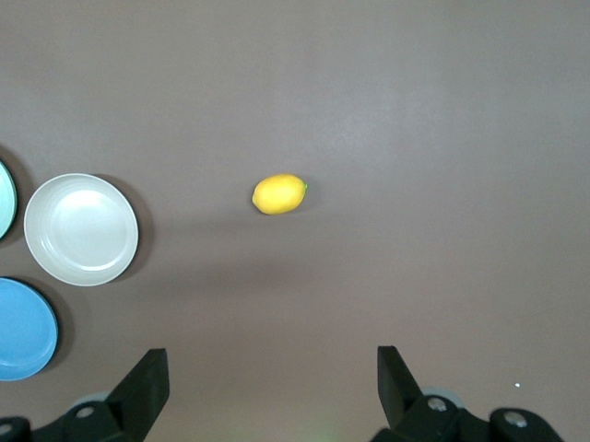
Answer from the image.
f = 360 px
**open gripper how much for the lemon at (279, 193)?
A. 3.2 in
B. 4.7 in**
A

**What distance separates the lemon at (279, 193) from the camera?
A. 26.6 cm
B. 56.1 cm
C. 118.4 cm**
B

